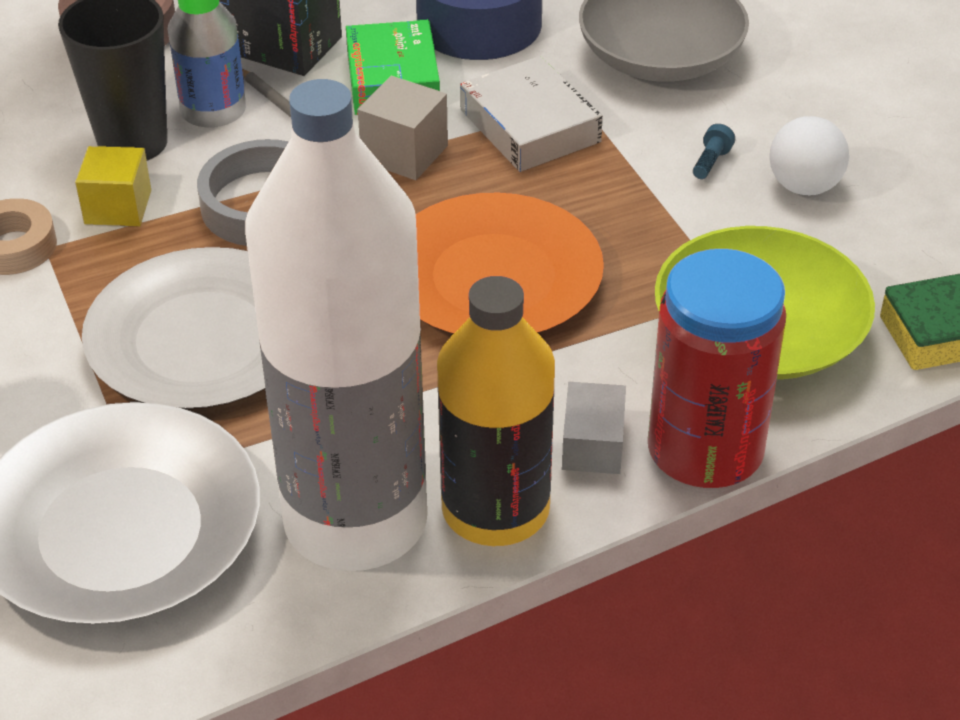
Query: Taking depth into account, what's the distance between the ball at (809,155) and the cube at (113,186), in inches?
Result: 19.3 inches
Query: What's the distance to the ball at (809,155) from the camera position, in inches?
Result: 49.0 inches
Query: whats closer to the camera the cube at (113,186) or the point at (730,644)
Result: the cube at (113,186)
